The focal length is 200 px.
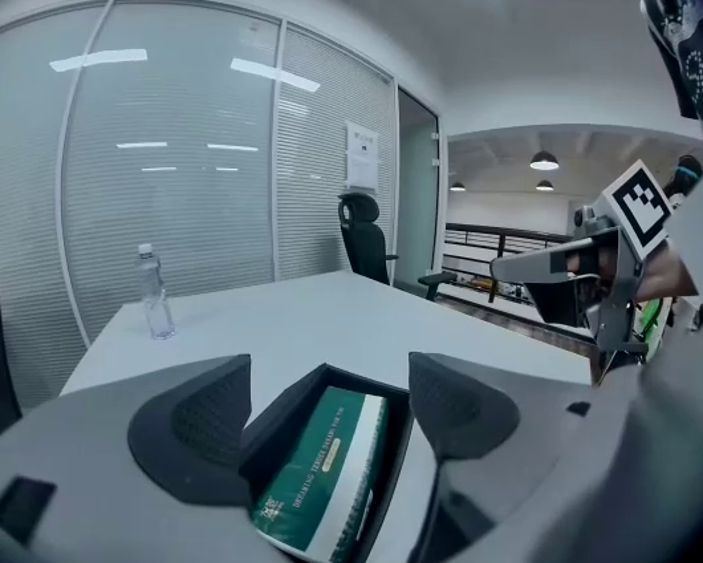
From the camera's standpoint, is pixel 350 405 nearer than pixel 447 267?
Yes

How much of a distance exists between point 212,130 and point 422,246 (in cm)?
235.0

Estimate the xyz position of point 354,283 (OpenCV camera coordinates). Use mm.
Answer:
(14, 9, 857)

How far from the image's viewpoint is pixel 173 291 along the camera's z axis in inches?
29.61

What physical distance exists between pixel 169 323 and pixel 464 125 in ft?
10.01

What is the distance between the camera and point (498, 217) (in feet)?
10.69

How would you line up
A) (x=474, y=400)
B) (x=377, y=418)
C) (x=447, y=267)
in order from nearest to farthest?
(x=474, y=400) → (x=377, y=418) → (x=447, y=267)

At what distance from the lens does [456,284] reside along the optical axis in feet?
8.99

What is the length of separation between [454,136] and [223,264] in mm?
2810

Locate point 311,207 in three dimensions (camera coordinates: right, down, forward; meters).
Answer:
(-0.243, -0.447, 1.140)

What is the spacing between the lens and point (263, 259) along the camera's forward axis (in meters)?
1.03

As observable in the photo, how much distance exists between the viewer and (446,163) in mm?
2091

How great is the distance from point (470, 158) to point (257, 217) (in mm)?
3844

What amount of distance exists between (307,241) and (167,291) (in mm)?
815

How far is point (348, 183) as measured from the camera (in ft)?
4.16

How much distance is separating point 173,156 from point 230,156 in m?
0.28

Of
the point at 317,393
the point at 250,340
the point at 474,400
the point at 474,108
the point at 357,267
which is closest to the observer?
the point at 474,400

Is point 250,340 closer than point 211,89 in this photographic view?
Yes

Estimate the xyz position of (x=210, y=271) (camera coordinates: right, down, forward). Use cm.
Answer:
(-70.1, -3.8, 85.4)

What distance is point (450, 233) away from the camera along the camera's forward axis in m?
2.57

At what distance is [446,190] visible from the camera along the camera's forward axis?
85.99 inches

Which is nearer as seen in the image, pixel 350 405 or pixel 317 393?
pixel 350 405

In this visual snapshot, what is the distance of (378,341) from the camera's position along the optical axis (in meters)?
0.47
